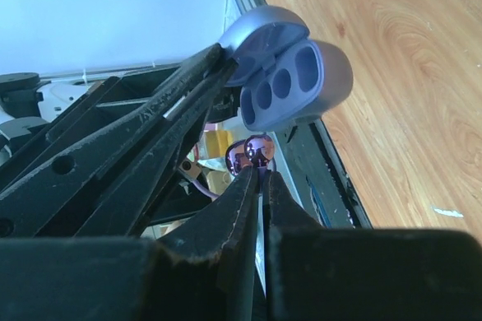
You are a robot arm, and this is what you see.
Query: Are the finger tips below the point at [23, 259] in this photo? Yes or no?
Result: no
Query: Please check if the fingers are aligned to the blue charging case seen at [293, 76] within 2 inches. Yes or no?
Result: yes
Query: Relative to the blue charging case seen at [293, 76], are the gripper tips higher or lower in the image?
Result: lower
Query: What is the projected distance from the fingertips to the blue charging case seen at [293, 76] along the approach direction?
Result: 2.8 centimeters
